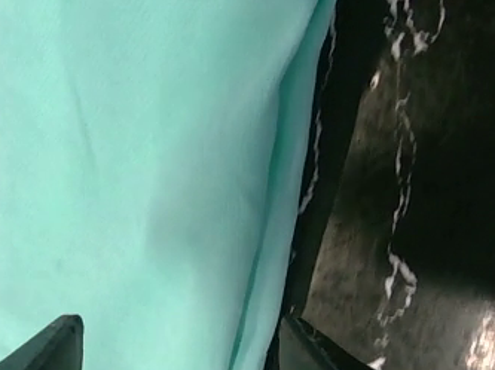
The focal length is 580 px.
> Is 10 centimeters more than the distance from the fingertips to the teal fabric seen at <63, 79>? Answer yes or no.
Yes
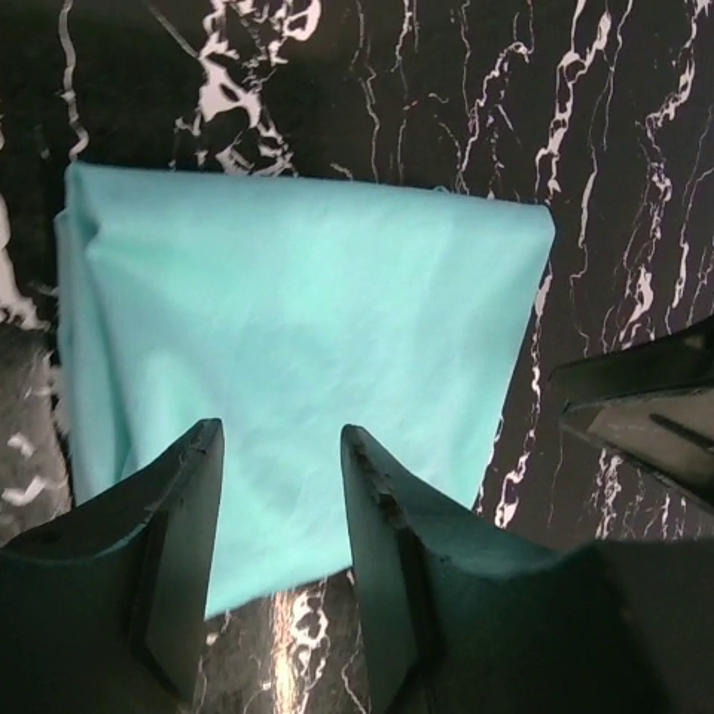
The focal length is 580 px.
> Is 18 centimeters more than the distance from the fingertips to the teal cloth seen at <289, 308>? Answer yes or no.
Yes
